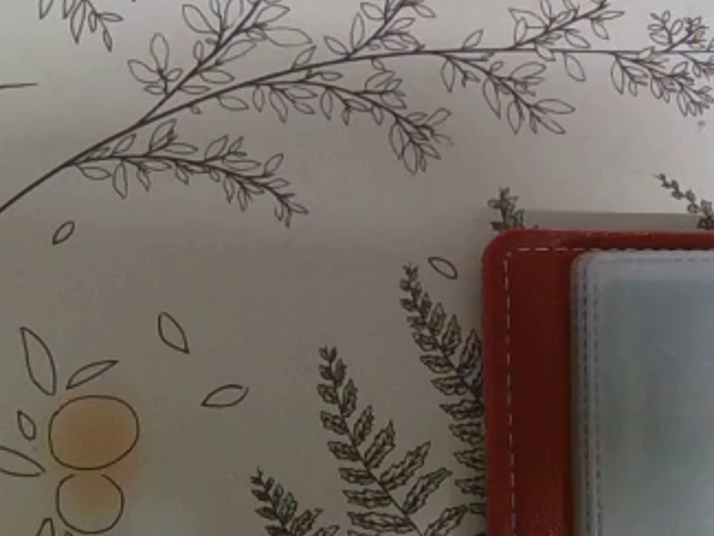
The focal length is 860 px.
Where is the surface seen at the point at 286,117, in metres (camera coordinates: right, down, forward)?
(-0.011, -0.024, 0.134)

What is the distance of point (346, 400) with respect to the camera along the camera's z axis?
0.439 ft

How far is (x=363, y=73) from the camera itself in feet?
0.447

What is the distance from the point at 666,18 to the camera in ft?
0.470

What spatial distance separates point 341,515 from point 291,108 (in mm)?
63

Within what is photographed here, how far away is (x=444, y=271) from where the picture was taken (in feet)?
0.448

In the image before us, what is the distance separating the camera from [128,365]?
0.427 feet

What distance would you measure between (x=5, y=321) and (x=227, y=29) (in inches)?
2.18

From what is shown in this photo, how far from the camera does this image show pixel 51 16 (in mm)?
131

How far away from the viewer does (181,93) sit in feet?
0.435

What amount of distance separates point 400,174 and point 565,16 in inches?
1.57

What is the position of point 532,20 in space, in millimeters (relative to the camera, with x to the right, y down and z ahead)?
(30, -42, 140)

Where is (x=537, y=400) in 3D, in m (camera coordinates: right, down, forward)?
(0.028, 0.020, 0.132)

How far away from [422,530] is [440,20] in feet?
0.266

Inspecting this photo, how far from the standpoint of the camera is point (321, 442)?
0.437 ft

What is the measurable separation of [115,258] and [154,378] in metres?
0.019

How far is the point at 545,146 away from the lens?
14.0 cm

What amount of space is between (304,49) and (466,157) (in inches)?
1.23
